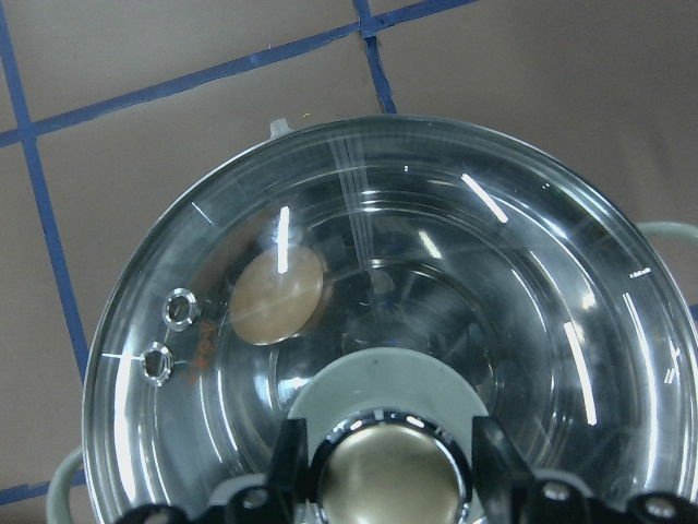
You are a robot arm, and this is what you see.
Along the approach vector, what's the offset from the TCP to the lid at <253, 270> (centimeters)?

For the fingertips to be even with the lid at <253, 270>, the arm must advance 10.9 centimeters.

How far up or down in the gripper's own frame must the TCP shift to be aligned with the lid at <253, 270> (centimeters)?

For the arm to point straight at the lid at <253, 270>, its up/down shift in the gripper's frame is 4.2 centimeters up.

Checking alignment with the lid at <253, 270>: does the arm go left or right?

The lid at <253, 270> is positioned to the gripper's left.

